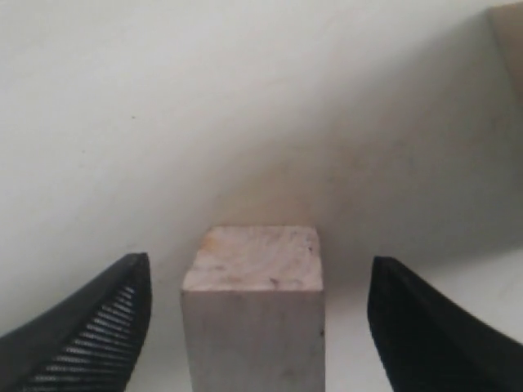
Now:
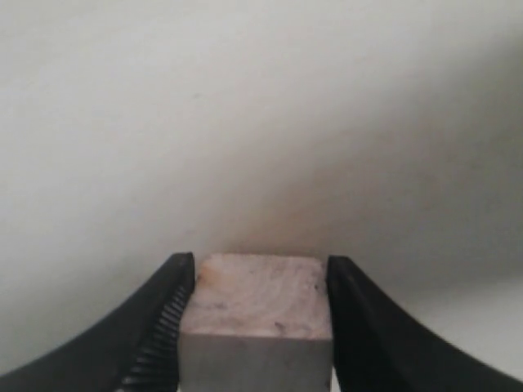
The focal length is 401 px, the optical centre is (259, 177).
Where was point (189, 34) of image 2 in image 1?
[110, 64]
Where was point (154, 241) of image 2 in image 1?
[96, 256]
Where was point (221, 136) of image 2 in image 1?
[148, 155]
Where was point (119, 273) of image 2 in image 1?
[65, 289]
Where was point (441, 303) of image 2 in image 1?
[361, 296]
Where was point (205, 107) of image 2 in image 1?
[131, 129]
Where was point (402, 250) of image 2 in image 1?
[321, 249]
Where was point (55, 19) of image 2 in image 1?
out of view
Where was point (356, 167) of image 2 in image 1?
[272, 176]
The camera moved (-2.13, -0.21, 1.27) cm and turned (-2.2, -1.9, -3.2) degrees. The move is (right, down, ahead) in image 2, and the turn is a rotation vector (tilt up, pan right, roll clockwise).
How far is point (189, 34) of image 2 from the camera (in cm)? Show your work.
Match in image 1: (110, 64)
Lens distortion: small
Corrected for the turn = (110, 64) rotated by (2.2, 1.9, 3.2) degrees = (130, 41)
Shift in x = 130 - 189 = -59 px
Pixels from centre = 130 - 259 = -129 px
Depth = (focal length * move right - pixels from centre * move ahead) / shift = (401 * (-2.13) - (-129) * 1.27) / (-59) = (-854.13 - (-163.83)) / (-59) = -690.3 / (-59) = 11.7 cm
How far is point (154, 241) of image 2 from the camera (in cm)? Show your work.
Match in image 1: (96, 256)
Lens distortion: small
Corrected for the turn = (96, 256) rotated by (2.2, 1.9, 3.2) degrees = (109, 231)
Shift in x = 109 - 154 = -45 px
Pixels from centre = 109 - 259 = -150 px
Depth = (focal length * move right - pixels from centre * move ahead) / shift = (401 * (-2.13) - (-150) * 1.27) / (-45) = (-854.13 - (-190.5)) / (-45) = -663.63 / (-45) = 14.7 cm
